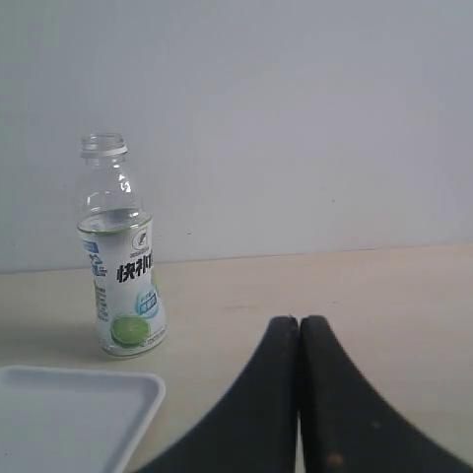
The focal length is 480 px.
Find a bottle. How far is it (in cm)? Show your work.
Pixel: (119, 265)
Endpoints: (97, 134), (140, 354)
Span in pixels = √((140 − 97)² + (354 − 134)²) = 224 px
True span ≈ 22.9 cm
Depth = focal length × true span / span in pixels = 480 × 22.9 / 224 = 49.1 cm
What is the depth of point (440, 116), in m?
0.660
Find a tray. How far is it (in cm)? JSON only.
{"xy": [128, 394], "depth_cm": 46.0}
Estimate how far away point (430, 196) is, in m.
0.710
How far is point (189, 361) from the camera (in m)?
0.505
